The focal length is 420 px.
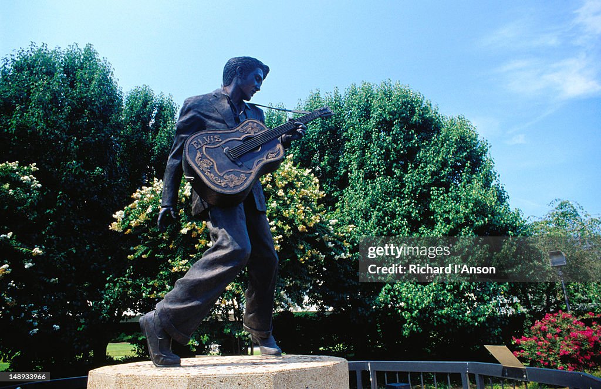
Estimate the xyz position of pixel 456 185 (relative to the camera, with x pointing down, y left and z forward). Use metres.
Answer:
(-0.35, -5.82, 15.59)

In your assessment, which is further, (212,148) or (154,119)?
(154,119)

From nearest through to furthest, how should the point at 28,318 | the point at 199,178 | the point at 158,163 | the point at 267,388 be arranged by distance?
1. the point at 267,388
2. the point at 199,178
3. the point at 28,318
4. the point at 158,163

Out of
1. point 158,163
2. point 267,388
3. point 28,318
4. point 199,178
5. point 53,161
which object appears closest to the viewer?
point 267,388

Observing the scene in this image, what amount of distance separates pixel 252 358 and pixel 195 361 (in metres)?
0.55

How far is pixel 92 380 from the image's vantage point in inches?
130

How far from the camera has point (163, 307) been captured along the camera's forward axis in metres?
3.51

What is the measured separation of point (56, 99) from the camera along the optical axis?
1417cm

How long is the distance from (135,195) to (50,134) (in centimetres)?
358

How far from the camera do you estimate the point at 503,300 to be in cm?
1541

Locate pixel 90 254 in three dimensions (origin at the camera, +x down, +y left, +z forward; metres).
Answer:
(1.97, 6.84, 13.66)

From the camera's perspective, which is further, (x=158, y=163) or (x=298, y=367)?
(x=158, y=163)

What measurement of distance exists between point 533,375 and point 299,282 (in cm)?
962

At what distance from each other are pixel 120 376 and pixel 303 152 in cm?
1557

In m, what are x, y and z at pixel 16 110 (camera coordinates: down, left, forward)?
(-2.67, 9.03, 13.34)

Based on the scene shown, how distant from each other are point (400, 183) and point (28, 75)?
13.7 m

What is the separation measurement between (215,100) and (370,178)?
498 inches

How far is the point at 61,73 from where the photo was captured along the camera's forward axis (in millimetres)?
14953

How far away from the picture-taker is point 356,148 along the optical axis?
55.0ft

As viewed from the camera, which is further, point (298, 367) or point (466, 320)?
point (466, 320)

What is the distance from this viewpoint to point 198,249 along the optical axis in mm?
12031

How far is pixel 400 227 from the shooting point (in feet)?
49.0

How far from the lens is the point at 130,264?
13.9 m
